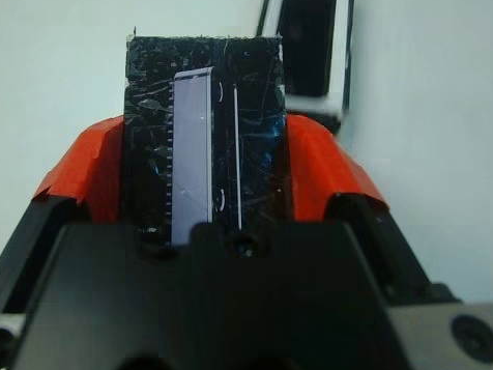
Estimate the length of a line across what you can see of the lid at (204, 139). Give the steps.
Physical size ≈ 5.5 cm
Opposite edges: (124, 139), (286, 139)
Apparent size = 286 - 124 = 162 px
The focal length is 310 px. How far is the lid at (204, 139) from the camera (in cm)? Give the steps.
Distance = focal length * physical size / apparent size = 310 * 5.5 / 162 = 10.5 cm
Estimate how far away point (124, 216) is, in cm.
10.2
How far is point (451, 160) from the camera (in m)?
0.137
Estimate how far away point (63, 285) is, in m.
0.050
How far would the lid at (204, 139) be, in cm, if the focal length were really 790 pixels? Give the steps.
Distance = focal length * physical size / apparent size = 790 * 5.5 / 162 = 26.8 cm
